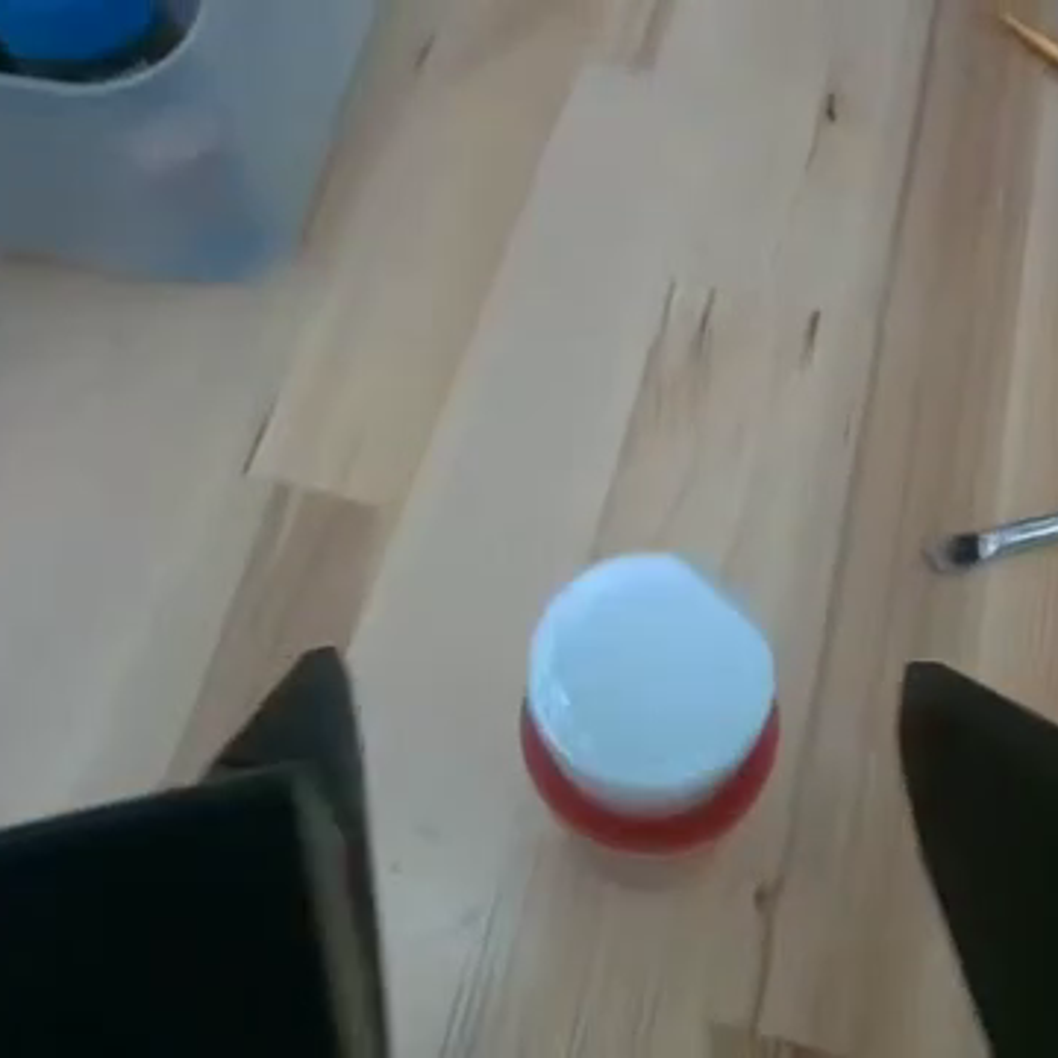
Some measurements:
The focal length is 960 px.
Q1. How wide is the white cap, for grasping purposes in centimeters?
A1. approx. 2.6 centimeters

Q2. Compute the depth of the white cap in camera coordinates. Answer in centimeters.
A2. approx. 10.2 centimeters

